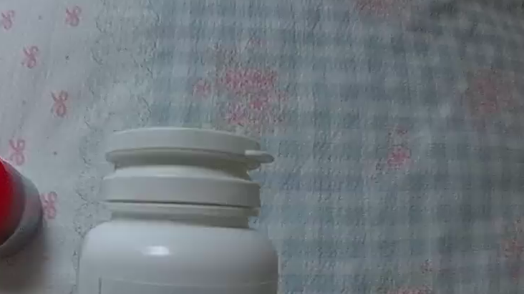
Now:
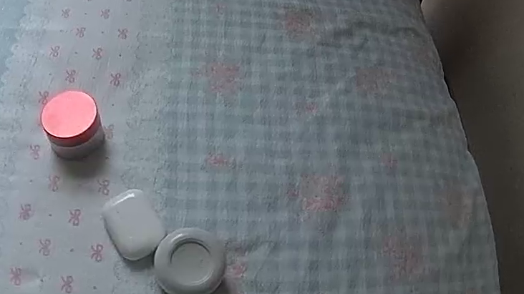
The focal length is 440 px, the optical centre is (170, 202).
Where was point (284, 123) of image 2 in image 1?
[355, 188]
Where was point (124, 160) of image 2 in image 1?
[73, 264]
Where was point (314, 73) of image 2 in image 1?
[405, 84]
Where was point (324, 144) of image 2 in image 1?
[420, 227]
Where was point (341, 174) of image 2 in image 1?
[440, 284]
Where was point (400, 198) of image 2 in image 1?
out of view
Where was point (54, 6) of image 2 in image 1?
out of view
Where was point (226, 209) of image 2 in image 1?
out of view
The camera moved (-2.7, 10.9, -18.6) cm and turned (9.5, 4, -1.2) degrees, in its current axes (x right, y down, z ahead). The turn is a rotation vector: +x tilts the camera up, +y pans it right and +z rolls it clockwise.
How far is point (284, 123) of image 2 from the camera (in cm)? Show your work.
In image 1: (355, 188)
Lens distortion: too large to triangulate
Estimated depth: about 41.4 cm
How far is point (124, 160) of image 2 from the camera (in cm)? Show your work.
In image 1: (73, 264)
Lens distortion: small
Without the rotation = (73, 264) rotated by (-9.5, -4, 1.2) degrees = (34, 340)
Disparity in y = 340 - 160 = 180 px
Pixels from centre = 340 - 202 = 138 px
Depth = (focal length * move down - pixels from centre * move ahead) / disparity = (440 * 10.9 - 138 * (-18.6)) / 180 = (4796 - (-2566.8)) / 180 = 7362.8 / 180 = 40.9 cm
